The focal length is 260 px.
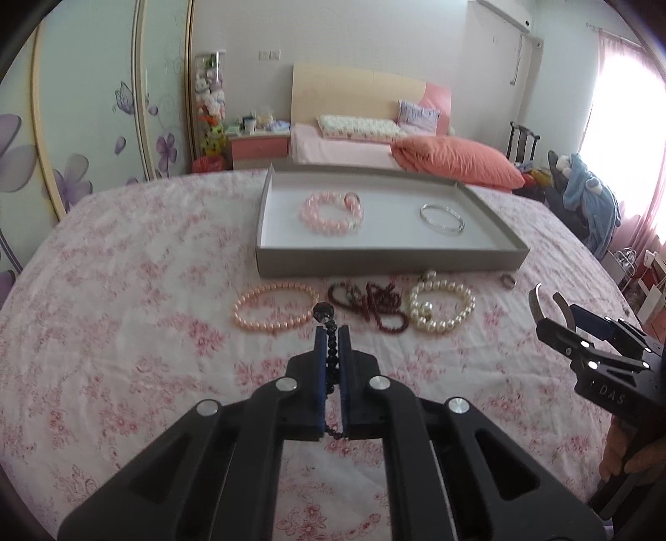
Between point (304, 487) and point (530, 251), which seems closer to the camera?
point (304, 487)

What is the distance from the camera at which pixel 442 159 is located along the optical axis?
3.515ft

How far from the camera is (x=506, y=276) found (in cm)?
26.3

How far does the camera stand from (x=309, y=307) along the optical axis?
210 millimetres

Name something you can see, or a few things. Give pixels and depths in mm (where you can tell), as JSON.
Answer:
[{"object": "thin silver bangle", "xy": [442, 219]}, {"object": "white pearl bracelet", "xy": [442, 306]}, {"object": "pink bead bracelet", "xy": [331, 213]}, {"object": "black bead bracelet", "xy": [332, 338]}, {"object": "dark red bead strand", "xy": [369, 306]}, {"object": "grey tray", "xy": [387, 259], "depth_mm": 229}]

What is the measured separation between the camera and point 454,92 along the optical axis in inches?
72.91

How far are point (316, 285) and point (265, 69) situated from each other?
2.163 metres

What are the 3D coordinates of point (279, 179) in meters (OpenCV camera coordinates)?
(-0.078, -0.137, 0.357)

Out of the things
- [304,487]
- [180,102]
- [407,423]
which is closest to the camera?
[407,423]

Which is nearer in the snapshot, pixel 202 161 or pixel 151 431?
pixel 151 431

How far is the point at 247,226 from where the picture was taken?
11.23 inches

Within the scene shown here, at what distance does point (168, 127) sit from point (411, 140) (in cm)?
160.5

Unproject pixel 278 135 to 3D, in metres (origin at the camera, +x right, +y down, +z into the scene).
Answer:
(-0.394, -1.001, 1.657)

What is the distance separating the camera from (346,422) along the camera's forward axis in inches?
2.55

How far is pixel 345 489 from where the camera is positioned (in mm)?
109

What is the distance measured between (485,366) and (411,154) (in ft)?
4.503

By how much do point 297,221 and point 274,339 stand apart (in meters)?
0.159

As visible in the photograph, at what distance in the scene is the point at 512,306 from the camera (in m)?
0.229
